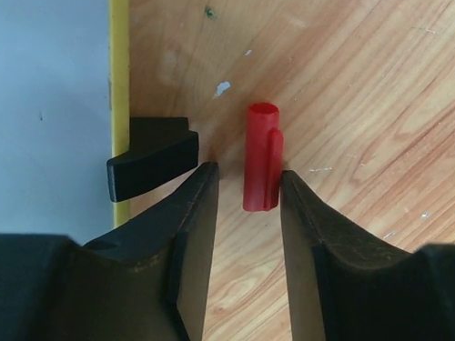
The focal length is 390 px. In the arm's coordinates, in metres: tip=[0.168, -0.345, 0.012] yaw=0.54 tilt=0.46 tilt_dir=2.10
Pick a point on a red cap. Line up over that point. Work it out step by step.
Red cap: at (263, 132)
Spot straight below the gripper: (248, 175)
Error right in the picture ~ 0.005 m
Error up in the picture ~ 0.022 m
Picture right, in the arm's axes = (cos(yaw), sin(yaw)) = (cos(0.54), sin(0.54)) = (0.858, 0.514)
Picture up, in the arm's axes = (-sin(yaw), cos(yaw)) = (-0.514, 0.858)
Move = error right * picture right + error up * picture up = 0.005 * (0.858, 0.514) + 0.022 * (-0.514, 0.858) = (-0.007, 0.021) m
Target = tip + move = (0.168, -0.345) + (-0.007, 0.021) = (0.161, -0.324) m
Length of the move = sqrt((-0.007)**2 + 0.021**2) = 0.022 m
Lined up before moving (within 0.02 m)? 0.022 >= 0.02, so no
